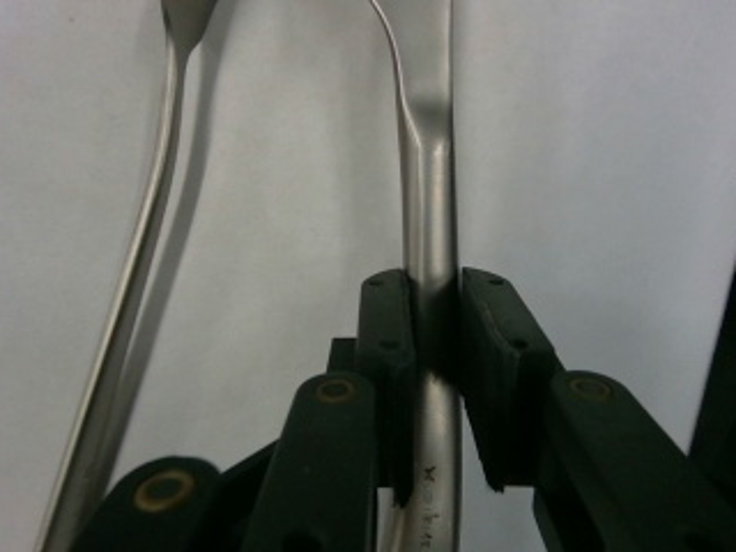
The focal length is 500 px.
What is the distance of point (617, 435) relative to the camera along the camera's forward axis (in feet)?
0.170

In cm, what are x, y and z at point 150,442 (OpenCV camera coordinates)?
(-5.2, 4.0, 12.2)

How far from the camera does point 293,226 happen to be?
123 mm

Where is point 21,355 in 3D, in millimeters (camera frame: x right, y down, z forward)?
(-82, 19, 121)

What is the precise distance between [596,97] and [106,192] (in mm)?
124

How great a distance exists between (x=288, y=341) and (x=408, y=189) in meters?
0.050

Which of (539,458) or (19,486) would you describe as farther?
(19,486)

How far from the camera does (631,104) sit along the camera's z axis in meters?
0.126

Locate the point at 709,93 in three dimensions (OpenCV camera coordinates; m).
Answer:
(0.090, -0.048, 0.127)

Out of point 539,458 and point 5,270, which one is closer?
point 539,458

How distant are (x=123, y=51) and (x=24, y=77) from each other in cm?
2.4

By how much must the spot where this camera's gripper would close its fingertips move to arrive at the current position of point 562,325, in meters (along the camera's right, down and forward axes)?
(0.035, 0.005, 0.013)

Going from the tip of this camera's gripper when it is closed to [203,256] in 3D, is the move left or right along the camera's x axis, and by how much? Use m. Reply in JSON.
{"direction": "left", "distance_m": 0.054}

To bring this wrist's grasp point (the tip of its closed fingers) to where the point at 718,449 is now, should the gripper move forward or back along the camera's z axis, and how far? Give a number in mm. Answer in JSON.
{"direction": "forward", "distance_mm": 57}

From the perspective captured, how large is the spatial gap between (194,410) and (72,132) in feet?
0.238

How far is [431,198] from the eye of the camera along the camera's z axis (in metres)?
0.094

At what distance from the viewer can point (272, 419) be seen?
0.123m

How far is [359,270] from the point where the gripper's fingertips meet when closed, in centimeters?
2.2

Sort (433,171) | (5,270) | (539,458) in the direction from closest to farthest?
(539,458), (433,171), (5,270)

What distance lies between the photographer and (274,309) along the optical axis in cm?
12.3

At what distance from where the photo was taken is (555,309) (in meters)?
0.126

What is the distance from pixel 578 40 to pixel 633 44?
0.015 meters

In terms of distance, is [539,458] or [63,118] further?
[63,118]

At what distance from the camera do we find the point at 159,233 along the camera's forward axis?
0.122 metres

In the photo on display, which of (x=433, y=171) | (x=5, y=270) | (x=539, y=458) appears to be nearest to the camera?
(x=539, y=458)

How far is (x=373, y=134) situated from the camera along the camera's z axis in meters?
0.124
